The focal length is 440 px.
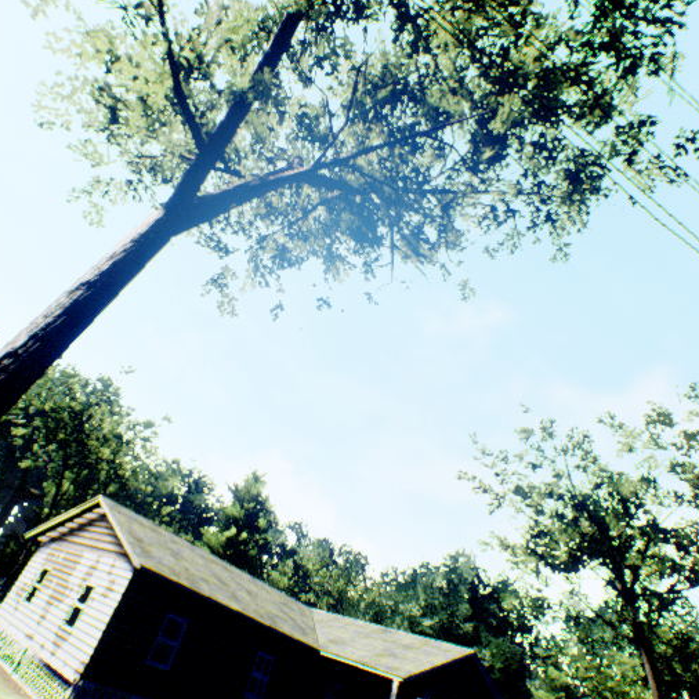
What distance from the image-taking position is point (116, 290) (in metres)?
6.12

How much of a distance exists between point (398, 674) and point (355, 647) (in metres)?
3.68

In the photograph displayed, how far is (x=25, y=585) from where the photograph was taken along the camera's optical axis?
20123mm

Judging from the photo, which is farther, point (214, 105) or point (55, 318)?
point (214, 105)

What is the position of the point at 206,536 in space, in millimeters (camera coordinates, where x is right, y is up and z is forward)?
(-19851, -25364, 60361)

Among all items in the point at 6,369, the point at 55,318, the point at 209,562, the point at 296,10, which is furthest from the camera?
the point at 209,562

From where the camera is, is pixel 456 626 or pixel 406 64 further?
pixel 456 626

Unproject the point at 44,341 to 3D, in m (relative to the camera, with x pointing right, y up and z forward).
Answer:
(-3.83, 0.11, 5.23)

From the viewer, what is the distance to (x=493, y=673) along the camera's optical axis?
60760 millimetres

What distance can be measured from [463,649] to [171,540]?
48.1 feet

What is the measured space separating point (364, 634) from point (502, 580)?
5469 centimetres

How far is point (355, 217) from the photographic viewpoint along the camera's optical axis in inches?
507

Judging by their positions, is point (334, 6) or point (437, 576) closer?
point (334, 6)

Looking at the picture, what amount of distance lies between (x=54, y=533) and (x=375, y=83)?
81.9 ft

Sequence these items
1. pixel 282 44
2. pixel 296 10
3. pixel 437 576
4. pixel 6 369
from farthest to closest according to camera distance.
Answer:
pixel 437 576
pixel 282 44
pixel 296 10
pixel 6 369

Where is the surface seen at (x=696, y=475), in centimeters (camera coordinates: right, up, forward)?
(1910, -688, 2673)

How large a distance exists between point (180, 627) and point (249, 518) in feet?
127

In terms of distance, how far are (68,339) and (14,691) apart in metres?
16.4

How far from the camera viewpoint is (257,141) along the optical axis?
13.1m

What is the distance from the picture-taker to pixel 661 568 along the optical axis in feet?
82.0

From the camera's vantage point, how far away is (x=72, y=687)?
13878 mm

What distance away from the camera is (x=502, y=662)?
57727mm

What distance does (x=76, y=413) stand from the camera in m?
47.3
